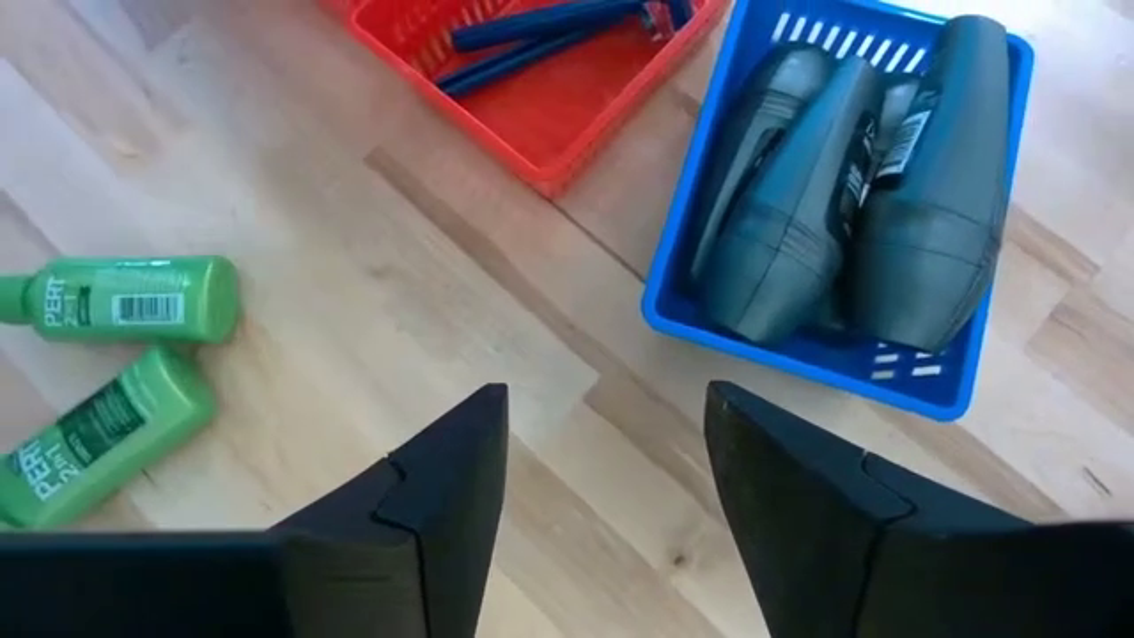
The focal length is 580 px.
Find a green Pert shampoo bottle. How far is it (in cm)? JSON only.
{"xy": [116, 298], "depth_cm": 23.7}
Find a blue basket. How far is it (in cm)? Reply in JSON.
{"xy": [911, 380], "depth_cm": 21.4}
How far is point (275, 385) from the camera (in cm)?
25.6
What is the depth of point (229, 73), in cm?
29.1
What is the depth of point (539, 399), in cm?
25.2
